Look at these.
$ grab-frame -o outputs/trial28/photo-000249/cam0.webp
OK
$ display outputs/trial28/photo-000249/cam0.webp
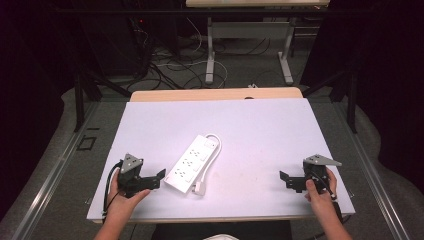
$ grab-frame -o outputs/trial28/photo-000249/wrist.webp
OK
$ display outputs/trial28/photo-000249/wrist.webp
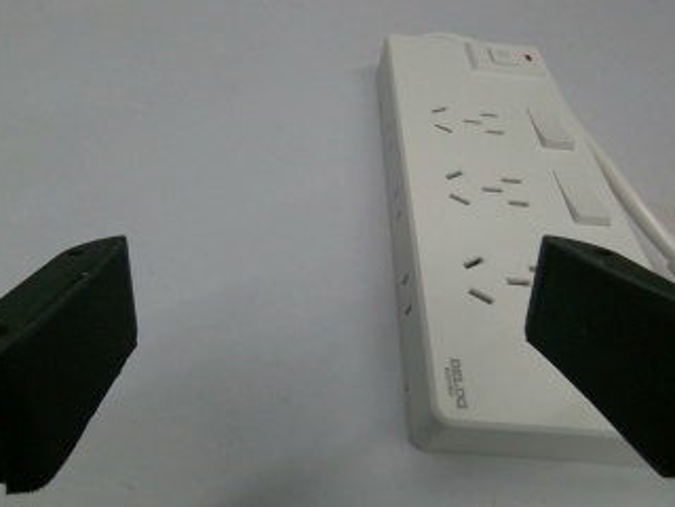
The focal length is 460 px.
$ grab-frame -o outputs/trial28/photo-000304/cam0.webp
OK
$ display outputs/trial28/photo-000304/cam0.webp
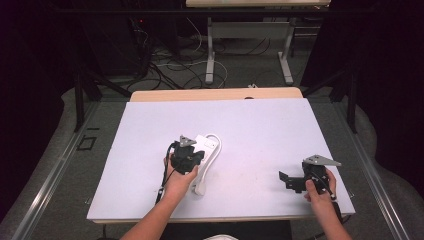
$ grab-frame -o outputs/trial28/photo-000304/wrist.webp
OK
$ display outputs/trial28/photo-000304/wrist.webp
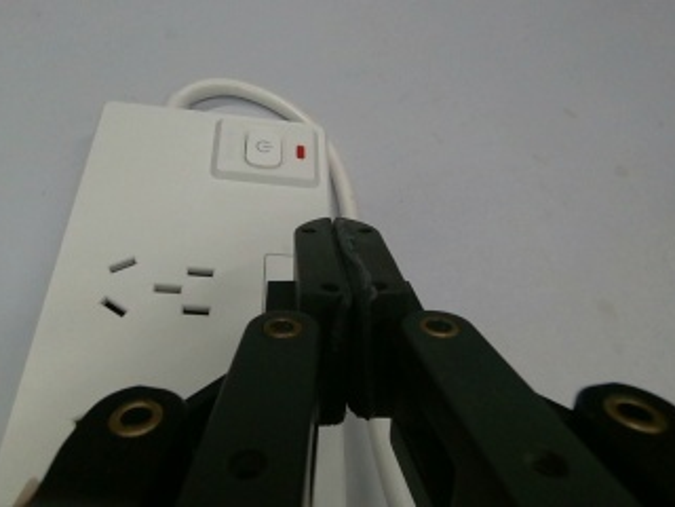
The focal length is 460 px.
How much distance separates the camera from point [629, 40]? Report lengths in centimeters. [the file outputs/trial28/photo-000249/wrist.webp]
33.2
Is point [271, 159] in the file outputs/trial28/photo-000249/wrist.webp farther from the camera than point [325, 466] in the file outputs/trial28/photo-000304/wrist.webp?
yep
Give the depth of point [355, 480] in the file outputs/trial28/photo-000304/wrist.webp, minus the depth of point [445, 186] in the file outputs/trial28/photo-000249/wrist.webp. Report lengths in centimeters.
-4.5
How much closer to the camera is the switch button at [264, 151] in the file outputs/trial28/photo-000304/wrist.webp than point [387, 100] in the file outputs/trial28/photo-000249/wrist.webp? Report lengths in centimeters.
7.0
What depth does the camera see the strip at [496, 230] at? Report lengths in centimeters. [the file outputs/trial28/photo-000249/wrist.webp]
17.4
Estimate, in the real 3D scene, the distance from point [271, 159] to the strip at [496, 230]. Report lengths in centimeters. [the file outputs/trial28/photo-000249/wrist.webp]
10.8
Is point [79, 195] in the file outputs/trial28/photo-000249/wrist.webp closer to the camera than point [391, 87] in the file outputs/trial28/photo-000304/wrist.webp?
yep
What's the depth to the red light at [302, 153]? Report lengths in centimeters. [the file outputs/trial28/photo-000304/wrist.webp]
16.8
